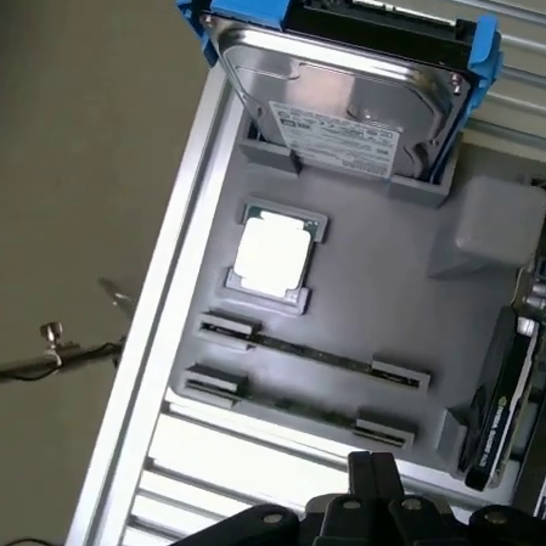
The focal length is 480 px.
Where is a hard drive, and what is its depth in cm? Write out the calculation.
Position in the image: (369, 89)
Endpoints: (218, 60), (473, 105)
Size in the image = √((473 − 218)² + (105 − 60)²) = 259 px
True size ≈ 10.0 cm
Depth = focal length × true size / size in the image = 480 × 10.0 / 259 = 18.5 cm
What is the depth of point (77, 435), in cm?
118.5
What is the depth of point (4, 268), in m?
1.247
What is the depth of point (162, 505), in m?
0.322
